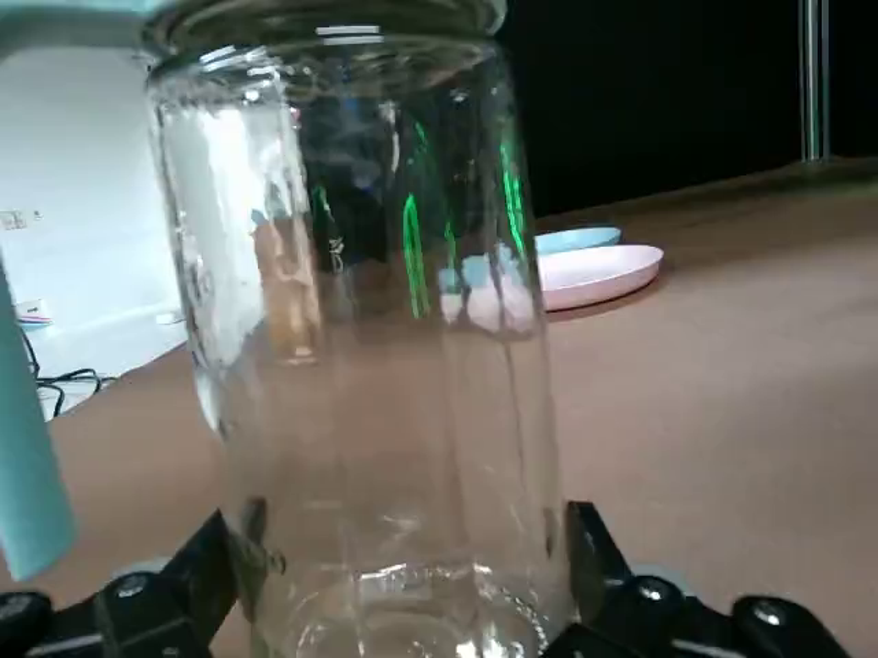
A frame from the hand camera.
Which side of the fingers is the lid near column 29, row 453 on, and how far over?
0.083 metres left

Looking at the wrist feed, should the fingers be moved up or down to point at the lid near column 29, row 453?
Up

